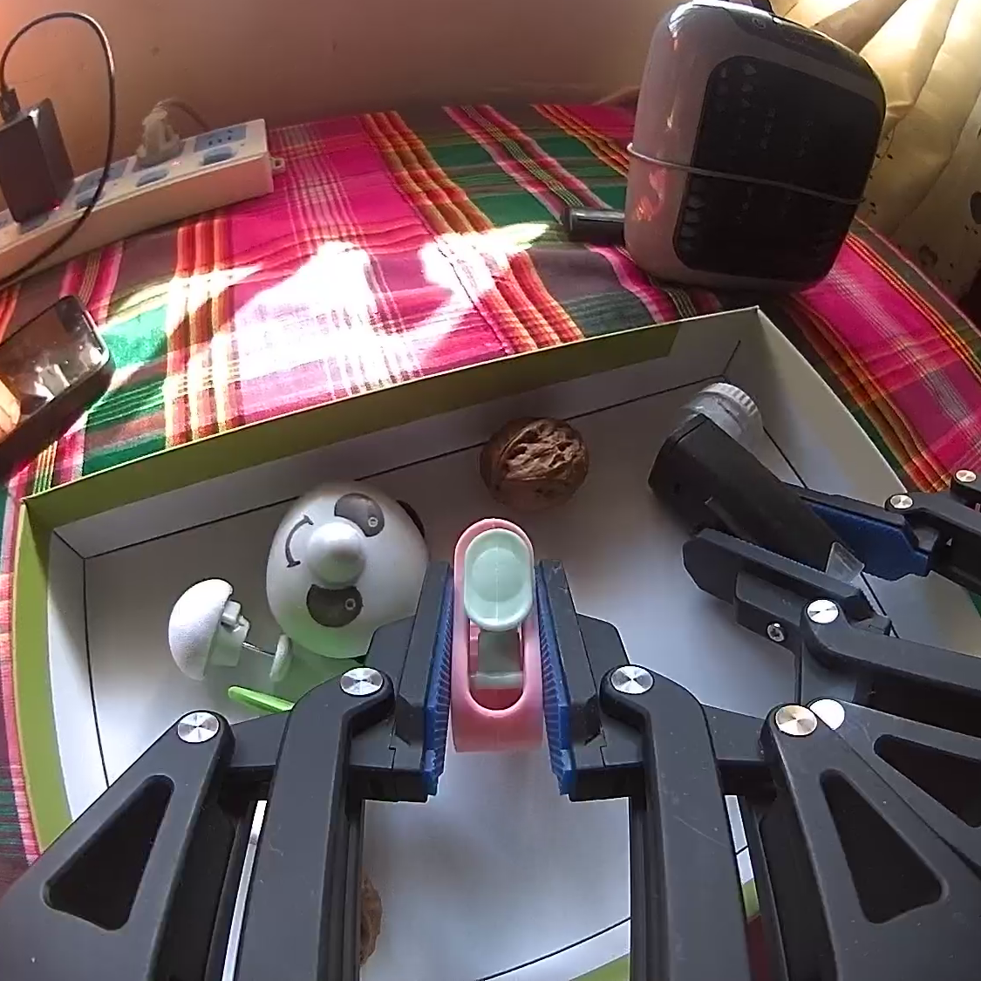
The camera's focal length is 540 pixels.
Operator: If you stretched a string from the plaid cloth seen at column 353, row 258 straight to the walnut seen at column 534, row 463, how long would it be? Answer in inches. Just the number.
Robot: 5.6
Operator: I need to know which of the walnut and the plaid cloth is farther from the camera.
Robot: plaid cloth
Operator: Before the grasp: does the walnut fit within a 3 inches grip aperture?
Robot: Yep.
Operator: depth of the pale green oval insert
Answer in inches. Just the number.
Robot: 3.9
